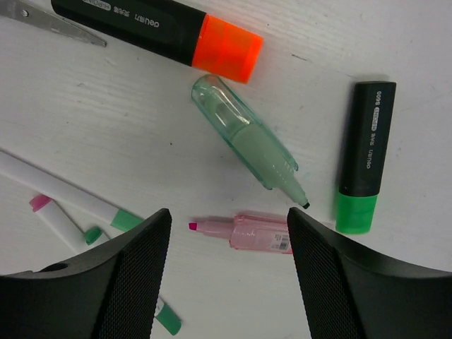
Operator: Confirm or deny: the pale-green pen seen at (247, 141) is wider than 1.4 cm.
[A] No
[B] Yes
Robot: [B]
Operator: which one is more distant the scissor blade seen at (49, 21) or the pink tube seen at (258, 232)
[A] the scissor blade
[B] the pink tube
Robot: [B]
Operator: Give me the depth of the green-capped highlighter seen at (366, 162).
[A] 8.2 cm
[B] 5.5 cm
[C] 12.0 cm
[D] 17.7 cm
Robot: [D]
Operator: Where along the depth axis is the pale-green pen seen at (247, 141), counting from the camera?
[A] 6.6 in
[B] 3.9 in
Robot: [A]
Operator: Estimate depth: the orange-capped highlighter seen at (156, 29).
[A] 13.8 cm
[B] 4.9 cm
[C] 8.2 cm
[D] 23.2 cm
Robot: [A]
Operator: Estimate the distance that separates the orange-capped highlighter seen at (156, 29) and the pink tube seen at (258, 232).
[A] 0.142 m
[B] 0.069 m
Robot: [A]
